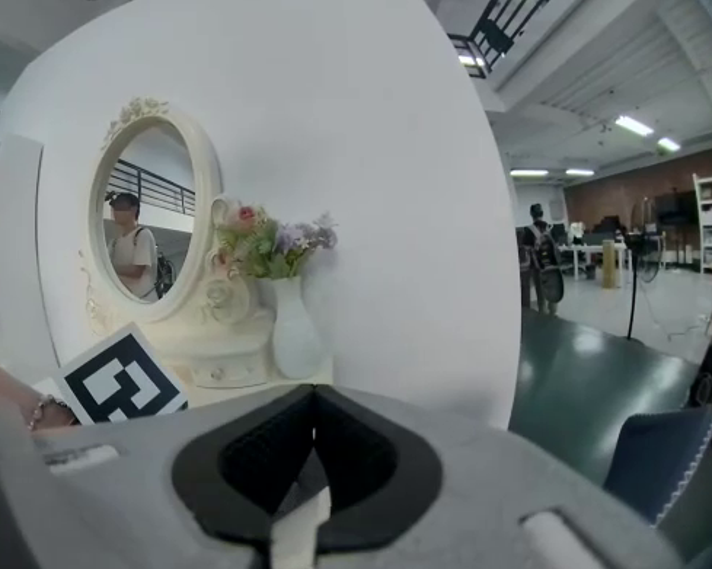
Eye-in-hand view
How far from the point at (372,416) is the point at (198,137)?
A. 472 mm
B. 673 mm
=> B
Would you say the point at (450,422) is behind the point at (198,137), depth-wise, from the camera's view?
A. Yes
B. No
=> B
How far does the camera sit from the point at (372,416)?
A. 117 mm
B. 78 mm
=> B
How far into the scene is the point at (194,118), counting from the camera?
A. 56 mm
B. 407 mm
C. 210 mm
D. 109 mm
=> B
